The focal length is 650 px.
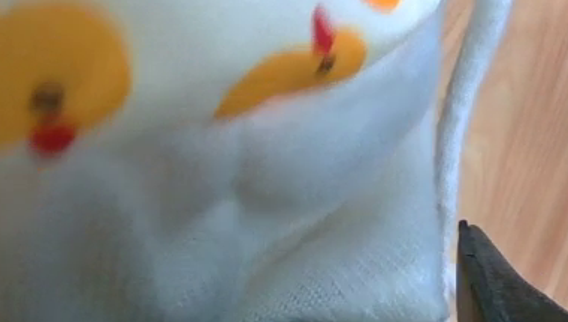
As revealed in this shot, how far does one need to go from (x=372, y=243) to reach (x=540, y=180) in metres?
0.154

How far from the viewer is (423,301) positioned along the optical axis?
0.309 feet

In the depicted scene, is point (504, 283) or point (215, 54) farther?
point (504, 283)

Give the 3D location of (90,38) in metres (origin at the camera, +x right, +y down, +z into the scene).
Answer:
(-0.018, -0.012, 0.068)

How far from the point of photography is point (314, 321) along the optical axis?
8.8cm

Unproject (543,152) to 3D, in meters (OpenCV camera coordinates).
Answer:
(0.095, -0.003, 0.225)

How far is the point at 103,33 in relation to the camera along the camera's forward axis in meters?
0.068

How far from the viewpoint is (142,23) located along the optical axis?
68 millimetres

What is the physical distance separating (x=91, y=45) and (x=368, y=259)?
46 millimetres

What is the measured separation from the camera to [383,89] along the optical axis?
0.083m

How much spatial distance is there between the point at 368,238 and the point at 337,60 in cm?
2.8

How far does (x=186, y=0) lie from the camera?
69 mm

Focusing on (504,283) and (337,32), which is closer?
(337,32)

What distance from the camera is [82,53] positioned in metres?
0.068

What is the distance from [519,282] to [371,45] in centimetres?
5.0

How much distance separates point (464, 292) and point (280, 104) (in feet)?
0.180

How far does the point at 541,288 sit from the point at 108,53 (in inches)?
7.49

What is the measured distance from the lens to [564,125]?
0.751ft

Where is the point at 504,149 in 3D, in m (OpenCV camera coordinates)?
(0.079, -0.004, 0.222)

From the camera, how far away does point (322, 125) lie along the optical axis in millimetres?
80
